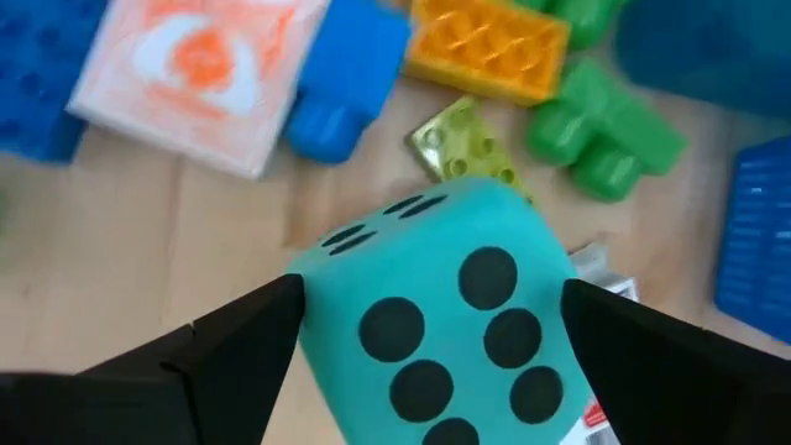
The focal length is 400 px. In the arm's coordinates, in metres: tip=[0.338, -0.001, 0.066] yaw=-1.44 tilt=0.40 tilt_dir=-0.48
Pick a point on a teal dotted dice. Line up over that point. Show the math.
Teal dotted dice: pixel (445, 309)
Where the gripper would land: (435, 293)
Gap right in the image ≈ 0.000 m
Gap up in the image ≈ -0.002 m
Image right, in the arm's axes = (cos(yaw), sin(yaw)) = (cos(-1.44), sin(-1.44)) = (0.130, -0.991)
Image up, in the arm's axes = (-sin(yaw), cos(yaw)) = (0.991, 0.130)
Move = gap right × image right + gap up × image up = 0.000 × (0.130, -0.991) + (-0.002) × (0.991, 0.130) = (-0.002, 0.000) m
Goal = tip + move = (0.338, -0.001) + (-0.002, 0.000) = (0.336, -0.001) m
Length of the move = √((-0.002)² + 0.000²) = 0.002 m
Already lined up (within 0.02 m)? 0.002 < 0.02, so yes
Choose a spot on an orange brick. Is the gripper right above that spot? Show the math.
Orange brick: pixel (487, 50)
Where the gripper would land: (435, 293)
Gap right in the image ≈ 0.039 m
Gap up in the image ≈ 0.089 m
Image right, in the arm's axes = (cos(yaw), sin(yaw)) = (cos(-1.44), sin(-1.44)) = (0.130, -0.991)
Image up, in the arm's axes = (-sin(yaw), cos(yaw)) = (0.991, 0.130)
Move = gap right × image right + gap up × image up = 0.039 × (0.130, -0.991) + 0.089 × (0.991, 0.130) = (0.093, -0.027) m
Goal = tip + move = (0.338, -0.001) + (0.093, -0.027) = (0.431, -0.028) m
Length of the move = √(0.093² + (-0.027)²) = 0.097 m
Lined up (within 0.02 m)? 0.097 ≥ 0.02, so no
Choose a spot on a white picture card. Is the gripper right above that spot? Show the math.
White picture card: pixel (204, 68)
Where the gripper would land: (435, 293)
Gap right in the image ≈ -0.069 m
Gap up in the image ≈ 0.074 m
Image right, in the arm's axes = (cos(yaw), sin(yaw)) = (cos(-1.44), sin(-1.44)) = (0.130, -0.991)
Image up, in the arm's axes = (-sin(yaw), cos(yaw)) = (0.991, 0.130)
Move = gap right × image right + gap up × image up = -0.069 × (0.130, -0.991) + 0.074 × (0.991, 0.130) = (0.064, 0.078) m
Goal = tip + move = (0.338, -0.001) + (0.064, 0.078) = (0.402, 0.077) m
Length of the move = √(0.064² + 0.078²) = 0.101 m
Lined up (within 0.02 m)? 0.101 ≥ 0.02, so no
